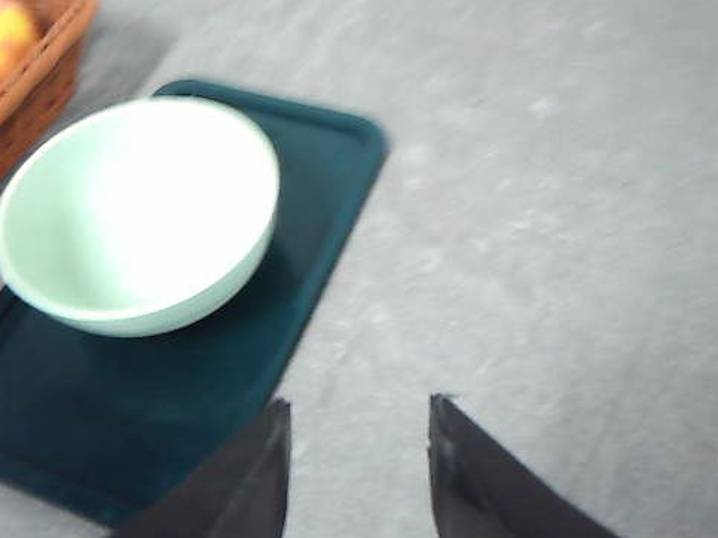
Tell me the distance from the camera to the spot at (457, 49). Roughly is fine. 47cm.
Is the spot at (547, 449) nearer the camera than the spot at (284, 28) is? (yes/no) Yes.
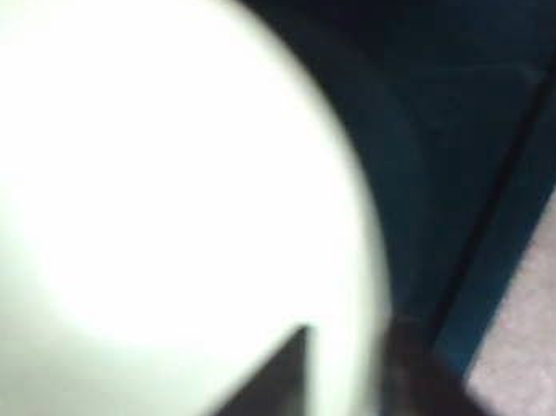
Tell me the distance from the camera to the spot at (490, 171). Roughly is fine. 16cm.
